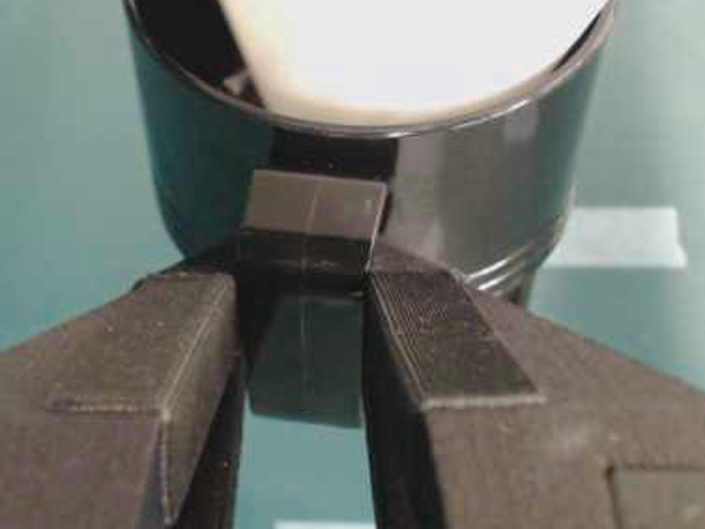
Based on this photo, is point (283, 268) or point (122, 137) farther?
point (122, 137)

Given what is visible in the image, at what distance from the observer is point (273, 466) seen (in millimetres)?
298

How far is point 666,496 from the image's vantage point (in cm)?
7.8

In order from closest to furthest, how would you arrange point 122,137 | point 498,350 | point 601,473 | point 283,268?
point 601,473 → point 498,350 → point 283,268 → point 122,137

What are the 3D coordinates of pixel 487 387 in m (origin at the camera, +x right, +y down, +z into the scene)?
(0.010, 0.010, 0.093)

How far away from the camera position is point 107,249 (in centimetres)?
33.3

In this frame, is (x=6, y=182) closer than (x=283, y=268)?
No

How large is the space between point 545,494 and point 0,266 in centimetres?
27.6

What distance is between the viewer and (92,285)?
327 mm

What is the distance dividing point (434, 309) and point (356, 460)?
0.184 meters

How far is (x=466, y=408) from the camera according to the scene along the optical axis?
89mm

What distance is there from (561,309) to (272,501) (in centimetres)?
9.0

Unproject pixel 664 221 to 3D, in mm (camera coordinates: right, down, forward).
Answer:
(85, -12, 326)

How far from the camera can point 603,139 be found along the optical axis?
34.1 cm

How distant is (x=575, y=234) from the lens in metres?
0.326

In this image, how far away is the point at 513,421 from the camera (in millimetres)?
87

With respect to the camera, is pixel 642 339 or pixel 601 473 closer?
pixel 601 473

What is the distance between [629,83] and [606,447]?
0.282 meters

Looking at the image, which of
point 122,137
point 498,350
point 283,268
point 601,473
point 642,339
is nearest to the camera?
point 601,473

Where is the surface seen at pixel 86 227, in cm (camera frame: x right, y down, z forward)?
(-7.6, -1.1, 33.7)

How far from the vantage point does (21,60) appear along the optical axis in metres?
0.370

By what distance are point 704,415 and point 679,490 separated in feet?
0.036

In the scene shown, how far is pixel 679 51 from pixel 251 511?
0.185 meters
